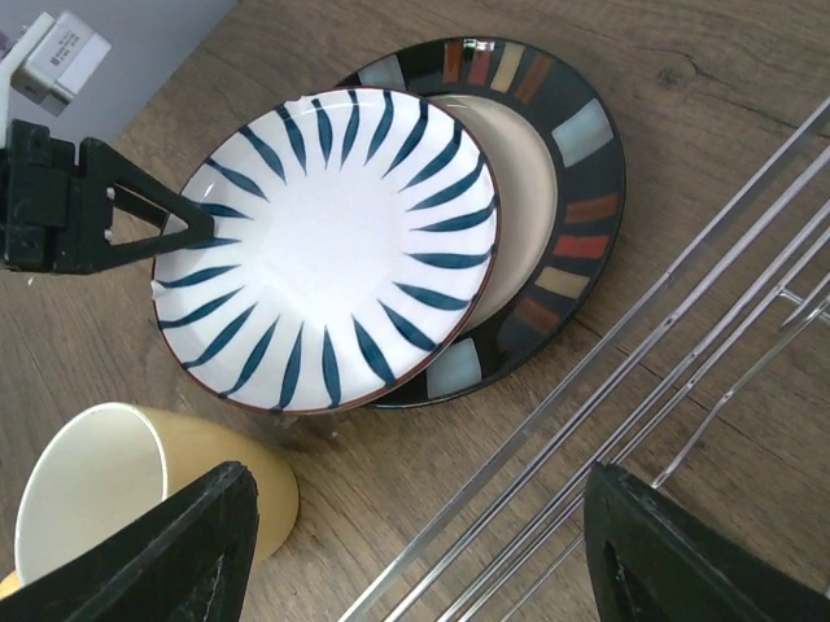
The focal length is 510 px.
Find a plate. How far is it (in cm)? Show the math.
Position in the image: (341, 272)
Edge pixels: (198, 380), (457, 122)
Span in pixels = √((457 − 198)² + (380 − 122)²) = 366 px
Physical span ≈ 20.1 cm
Depth = focal length × physical span ÷ span in pixels = 510 × 20.1 ÷ 366 = 28.0 cm
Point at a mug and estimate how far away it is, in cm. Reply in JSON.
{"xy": [119, 459], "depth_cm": 23.4}
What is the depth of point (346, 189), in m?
0.31
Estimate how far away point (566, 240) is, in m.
0.24
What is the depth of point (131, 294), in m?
0.38
